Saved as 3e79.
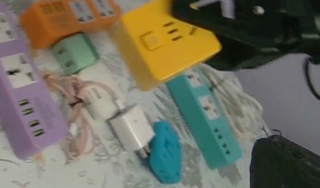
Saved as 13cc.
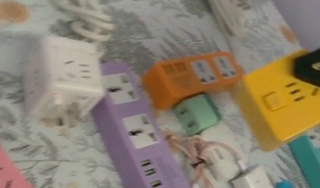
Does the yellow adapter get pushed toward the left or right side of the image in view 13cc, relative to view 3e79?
Right.

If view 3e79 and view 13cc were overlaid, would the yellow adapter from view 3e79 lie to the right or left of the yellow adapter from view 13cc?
Left.

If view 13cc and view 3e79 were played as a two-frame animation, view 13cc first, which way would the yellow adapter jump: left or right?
Left.

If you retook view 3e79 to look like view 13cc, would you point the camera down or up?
Up.

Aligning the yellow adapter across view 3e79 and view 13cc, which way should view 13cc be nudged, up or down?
Up.

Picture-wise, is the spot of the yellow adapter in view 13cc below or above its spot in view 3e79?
Below.

